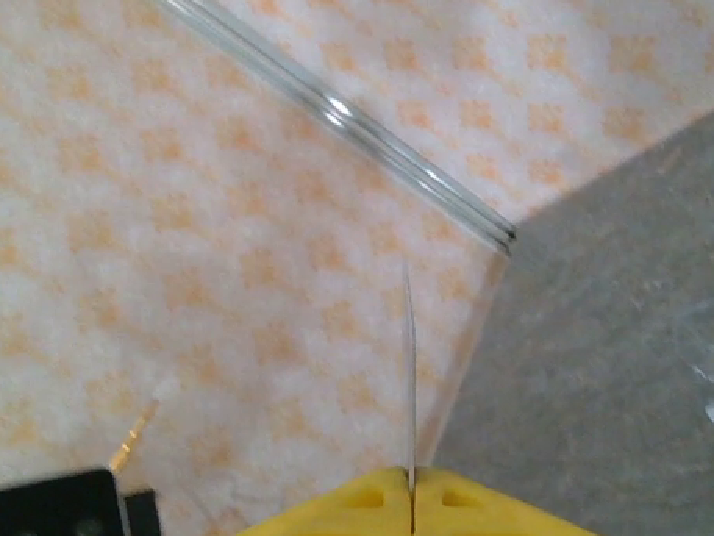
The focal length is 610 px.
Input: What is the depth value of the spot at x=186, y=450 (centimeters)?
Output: 69.7
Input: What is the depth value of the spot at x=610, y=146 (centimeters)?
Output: 71.8
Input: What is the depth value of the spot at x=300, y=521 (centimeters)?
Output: 7.4
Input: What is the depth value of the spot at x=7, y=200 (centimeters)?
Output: 69.9
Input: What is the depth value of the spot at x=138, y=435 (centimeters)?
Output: 68.2
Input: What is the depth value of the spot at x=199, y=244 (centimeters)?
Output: 76.8
